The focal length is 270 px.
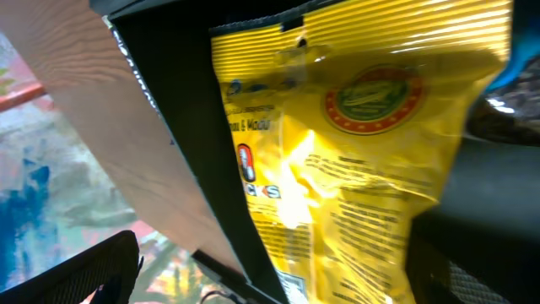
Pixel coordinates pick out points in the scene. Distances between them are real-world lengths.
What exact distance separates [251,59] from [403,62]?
60mm

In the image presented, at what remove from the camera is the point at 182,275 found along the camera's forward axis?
1318mm

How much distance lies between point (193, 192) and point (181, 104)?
0.282m

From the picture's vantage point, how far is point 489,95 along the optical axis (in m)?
0.072

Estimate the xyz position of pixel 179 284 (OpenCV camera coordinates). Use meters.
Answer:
(-0.424, 0.642, 1.310)

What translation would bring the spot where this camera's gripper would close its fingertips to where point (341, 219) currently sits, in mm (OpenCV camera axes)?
(25, -12, -3)

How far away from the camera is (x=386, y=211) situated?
8.0cm

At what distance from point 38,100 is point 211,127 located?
37.79 inches

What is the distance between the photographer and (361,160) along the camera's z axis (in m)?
0.079

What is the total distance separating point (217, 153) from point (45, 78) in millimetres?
600

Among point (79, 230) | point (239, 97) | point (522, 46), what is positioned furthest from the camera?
point (79, 230)

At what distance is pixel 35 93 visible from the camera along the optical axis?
2.678ft

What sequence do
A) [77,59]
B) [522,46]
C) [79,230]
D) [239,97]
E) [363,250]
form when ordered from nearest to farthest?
1. [522,46]
2. [363,250]
3. [239,97]
4. [77,59]
5. [79,230]

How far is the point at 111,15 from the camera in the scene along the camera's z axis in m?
0.105

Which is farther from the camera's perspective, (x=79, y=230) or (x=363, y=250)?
(x=79, y=230)

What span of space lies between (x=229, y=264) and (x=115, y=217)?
753mm

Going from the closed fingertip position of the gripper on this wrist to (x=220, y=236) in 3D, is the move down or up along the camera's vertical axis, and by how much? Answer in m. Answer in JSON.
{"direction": "down", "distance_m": 0.102}

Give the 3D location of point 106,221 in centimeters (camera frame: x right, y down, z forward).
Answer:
(-60.7, 26.8, 102.7)

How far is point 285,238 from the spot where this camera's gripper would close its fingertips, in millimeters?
23

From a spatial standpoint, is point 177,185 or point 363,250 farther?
point 177,185

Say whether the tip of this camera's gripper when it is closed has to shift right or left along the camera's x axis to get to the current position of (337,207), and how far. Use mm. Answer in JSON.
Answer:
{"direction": "right", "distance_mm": 23}

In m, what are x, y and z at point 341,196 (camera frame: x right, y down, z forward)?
(0.024, 0.015, 0.088)

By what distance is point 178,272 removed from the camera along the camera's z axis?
1295mm

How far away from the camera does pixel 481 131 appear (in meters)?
0.082

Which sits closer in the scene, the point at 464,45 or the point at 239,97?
the point at 464,45

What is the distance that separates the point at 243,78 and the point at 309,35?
0.038 meters

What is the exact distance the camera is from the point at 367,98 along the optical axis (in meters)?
0.082
